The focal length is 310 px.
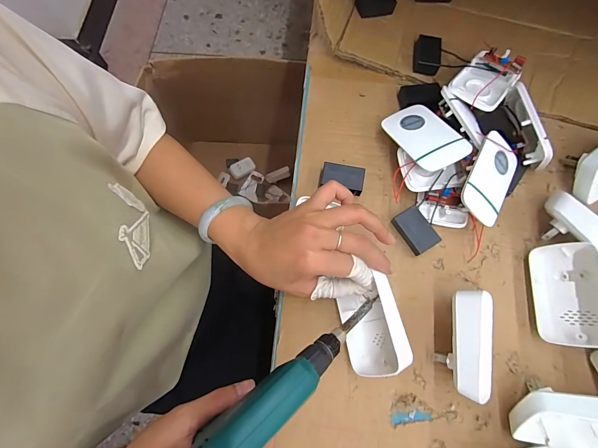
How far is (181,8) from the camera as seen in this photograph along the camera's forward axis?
56.95 inches

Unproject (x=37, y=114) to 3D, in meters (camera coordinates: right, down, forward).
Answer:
(-0.158, -0.066, 0.186)

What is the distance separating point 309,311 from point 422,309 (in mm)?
118

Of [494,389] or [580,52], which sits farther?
[580,52]

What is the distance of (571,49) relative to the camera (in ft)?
1.348

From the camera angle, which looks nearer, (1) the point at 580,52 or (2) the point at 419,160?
(2) the point at 419,160

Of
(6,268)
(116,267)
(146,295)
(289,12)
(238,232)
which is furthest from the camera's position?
(289,12)

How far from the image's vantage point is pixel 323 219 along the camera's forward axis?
0.268 meters

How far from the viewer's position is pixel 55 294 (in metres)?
0.186

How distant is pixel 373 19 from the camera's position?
1.388ft

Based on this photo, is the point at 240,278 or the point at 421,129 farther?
the point at 240,278

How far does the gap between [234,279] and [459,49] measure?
1.518 ft

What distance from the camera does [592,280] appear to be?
0.996 ft

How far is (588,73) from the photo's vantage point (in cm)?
40.0

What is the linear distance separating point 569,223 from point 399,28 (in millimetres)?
324

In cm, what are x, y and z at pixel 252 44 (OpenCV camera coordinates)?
(-20.8, -80.2, 137.7)

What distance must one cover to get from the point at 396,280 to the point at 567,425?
19.2 centimetres

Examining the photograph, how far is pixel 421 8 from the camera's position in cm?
43.7

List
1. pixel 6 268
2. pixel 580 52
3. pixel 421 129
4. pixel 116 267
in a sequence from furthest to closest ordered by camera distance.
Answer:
pixel 580 52
pixel 421 129
pixel 116 267
pixel 6 268

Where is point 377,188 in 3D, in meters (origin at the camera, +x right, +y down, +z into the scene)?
(0.093, -0.042, 0.364)

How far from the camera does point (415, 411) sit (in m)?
0.299

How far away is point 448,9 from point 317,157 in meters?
0.294

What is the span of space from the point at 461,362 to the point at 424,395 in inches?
2.24
